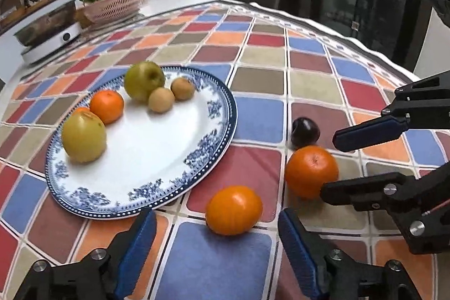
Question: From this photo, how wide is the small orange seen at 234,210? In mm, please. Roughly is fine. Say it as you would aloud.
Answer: thirty-seven millimetres

